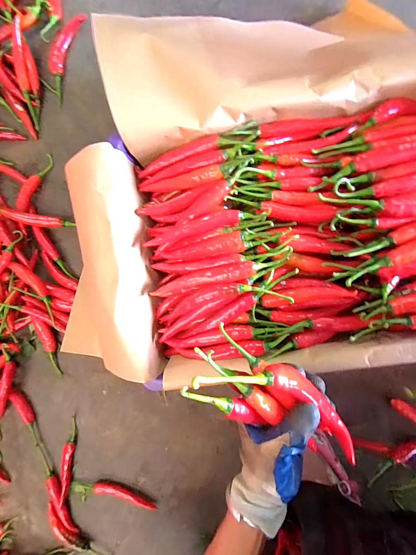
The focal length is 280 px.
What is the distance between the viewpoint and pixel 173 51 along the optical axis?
0.335m

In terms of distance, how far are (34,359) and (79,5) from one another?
64.4 cm

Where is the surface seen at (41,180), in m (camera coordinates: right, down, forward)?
(-0.300, -0.175, 0.501)

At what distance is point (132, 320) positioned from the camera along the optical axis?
347 mm

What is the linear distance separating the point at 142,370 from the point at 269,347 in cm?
15.9

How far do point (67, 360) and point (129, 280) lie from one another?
0.873 ft

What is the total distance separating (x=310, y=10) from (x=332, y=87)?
25.3 cm

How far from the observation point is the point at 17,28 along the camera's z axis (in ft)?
1.554

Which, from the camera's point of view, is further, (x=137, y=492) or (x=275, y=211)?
(x=137, y=492)

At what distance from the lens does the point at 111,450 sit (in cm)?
49.6

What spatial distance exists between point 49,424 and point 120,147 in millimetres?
494

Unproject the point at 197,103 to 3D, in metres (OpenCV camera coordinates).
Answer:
(-0.013, -0.211, 0.337)

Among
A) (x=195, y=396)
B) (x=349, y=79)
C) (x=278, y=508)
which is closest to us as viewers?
(x=195, y=396)

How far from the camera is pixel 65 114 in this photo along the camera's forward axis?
500 millimetres

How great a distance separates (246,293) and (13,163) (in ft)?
1.641

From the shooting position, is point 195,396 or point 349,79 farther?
point 349,79

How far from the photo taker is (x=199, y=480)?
1.584 feet

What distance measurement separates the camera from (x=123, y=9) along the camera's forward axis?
496 millimetres

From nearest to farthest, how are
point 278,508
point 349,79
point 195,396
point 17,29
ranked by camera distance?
point 195,396, point 278,508, point 349,79, point 17,29

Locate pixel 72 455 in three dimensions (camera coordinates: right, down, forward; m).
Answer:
(-0.244, 0.321, 0.502)

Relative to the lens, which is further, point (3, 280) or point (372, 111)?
point (3, 280)

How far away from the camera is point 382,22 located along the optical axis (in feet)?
1.379

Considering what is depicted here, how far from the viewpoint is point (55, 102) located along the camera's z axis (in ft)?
1.635
